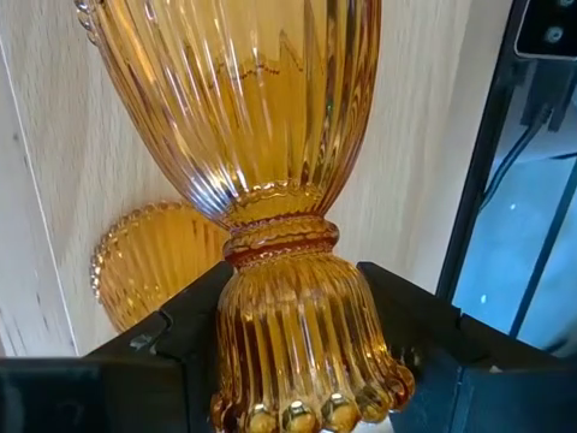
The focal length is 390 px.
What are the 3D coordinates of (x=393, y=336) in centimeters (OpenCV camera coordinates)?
(2.2, 2.6, 8.5)

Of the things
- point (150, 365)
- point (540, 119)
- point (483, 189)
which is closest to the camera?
point (150, 365)

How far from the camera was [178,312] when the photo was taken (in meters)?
0.074

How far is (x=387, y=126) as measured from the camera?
19.9 centimetres

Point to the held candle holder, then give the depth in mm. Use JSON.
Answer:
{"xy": [269, 242], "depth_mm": 85}

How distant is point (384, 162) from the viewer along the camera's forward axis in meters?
0.207

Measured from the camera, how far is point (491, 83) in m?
0.272

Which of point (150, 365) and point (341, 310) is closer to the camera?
point (150, 365)

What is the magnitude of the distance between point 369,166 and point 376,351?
139 mm

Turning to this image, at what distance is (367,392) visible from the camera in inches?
2.87

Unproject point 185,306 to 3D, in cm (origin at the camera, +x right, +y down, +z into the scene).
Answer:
(-2.1, 1.8, 7.6)

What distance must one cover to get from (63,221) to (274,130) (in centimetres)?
12.1

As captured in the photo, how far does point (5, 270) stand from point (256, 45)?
0.653 ft

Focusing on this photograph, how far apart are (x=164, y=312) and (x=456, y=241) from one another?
0.967 feet

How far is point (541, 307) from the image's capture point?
211.1 centimetres

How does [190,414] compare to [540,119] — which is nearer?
[190,414]

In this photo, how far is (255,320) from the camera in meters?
0.076

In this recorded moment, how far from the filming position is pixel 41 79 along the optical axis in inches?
5.30
